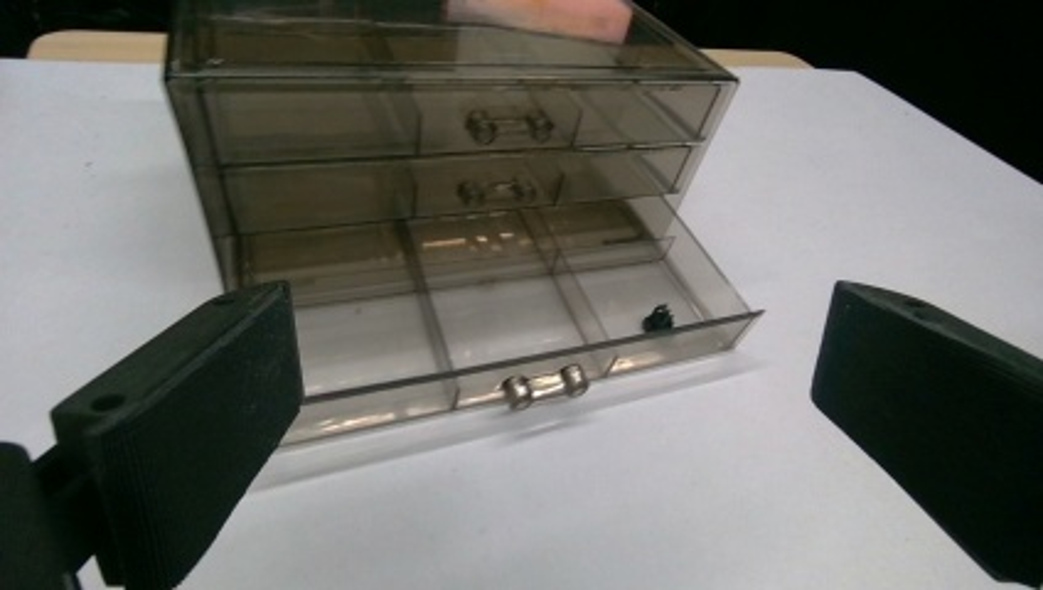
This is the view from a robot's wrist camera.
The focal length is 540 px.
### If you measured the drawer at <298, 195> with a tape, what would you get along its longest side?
8.8 in

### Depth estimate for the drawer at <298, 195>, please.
8.3 in

